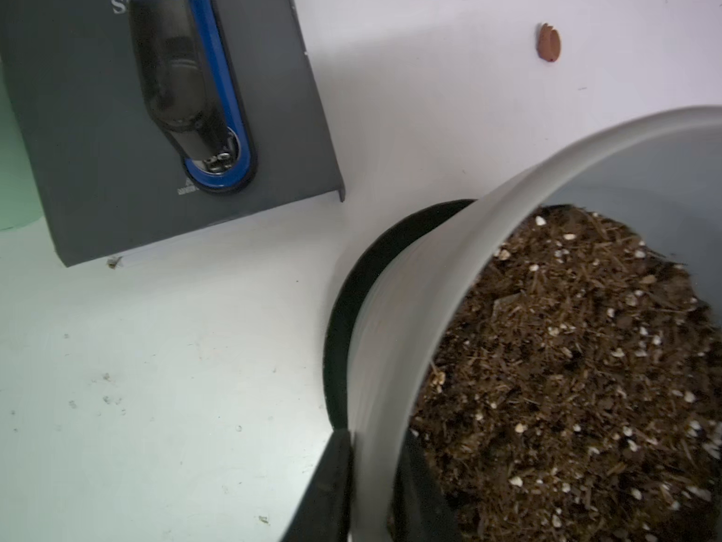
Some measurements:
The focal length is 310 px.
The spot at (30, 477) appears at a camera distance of 0.221 metres.
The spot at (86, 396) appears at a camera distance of 0.224 metres.
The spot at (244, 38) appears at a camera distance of 0.197 metres.
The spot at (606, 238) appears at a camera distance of 0.135 metres.
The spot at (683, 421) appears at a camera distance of 0.138 metres.
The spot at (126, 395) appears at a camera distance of 0.226 metres.
